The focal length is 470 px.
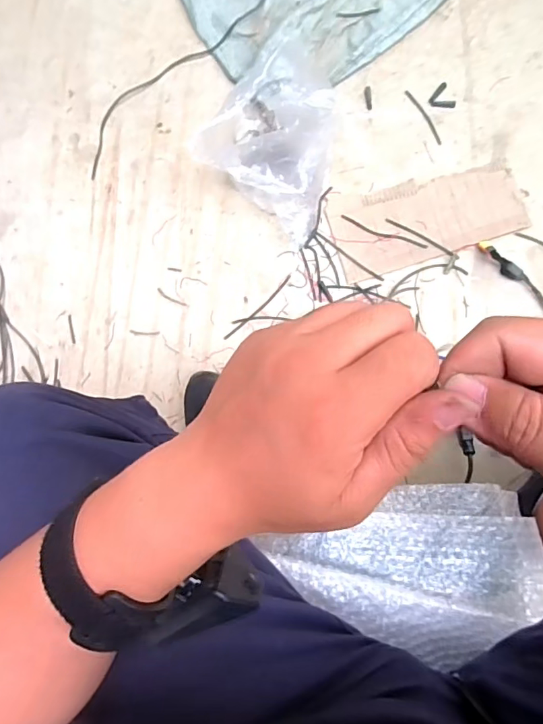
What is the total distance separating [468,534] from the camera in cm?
48.8

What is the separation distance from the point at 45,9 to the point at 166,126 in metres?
0.371

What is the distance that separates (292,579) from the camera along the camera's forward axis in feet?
1.494

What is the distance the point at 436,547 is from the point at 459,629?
76 mm

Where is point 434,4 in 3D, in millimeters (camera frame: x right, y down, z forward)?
(281, -618, 809)

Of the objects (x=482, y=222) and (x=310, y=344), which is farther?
(x=482, y=222)

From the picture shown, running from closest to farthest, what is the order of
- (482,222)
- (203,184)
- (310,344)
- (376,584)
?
(310,344) < (376,584) < (482,222) < (203,184)

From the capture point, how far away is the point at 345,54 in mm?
815

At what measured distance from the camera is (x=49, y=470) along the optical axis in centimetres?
28.5

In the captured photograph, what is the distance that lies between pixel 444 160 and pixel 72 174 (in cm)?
65.8

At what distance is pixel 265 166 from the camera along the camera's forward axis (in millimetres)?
705

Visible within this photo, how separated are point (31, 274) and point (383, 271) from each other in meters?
0.622

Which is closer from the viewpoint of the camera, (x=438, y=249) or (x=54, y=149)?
(x=438, y=249)

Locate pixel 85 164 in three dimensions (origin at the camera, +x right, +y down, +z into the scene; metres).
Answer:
(-0.342, -0.362, 0.858)

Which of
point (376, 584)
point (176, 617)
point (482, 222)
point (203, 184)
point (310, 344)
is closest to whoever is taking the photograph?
point (310, 344)

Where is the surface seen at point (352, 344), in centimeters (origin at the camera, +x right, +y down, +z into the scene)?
(3.0, -0.7, 17.2)

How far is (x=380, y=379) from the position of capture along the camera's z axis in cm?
16.2

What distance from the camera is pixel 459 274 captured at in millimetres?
746

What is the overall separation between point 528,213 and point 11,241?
35.23 inches

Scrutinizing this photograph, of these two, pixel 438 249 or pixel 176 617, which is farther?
pixel 438 249

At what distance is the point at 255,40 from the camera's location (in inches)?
32.97

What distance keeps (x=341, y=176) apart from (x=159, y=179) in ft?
1.062

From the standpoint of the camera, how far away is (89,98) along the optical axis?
882mm
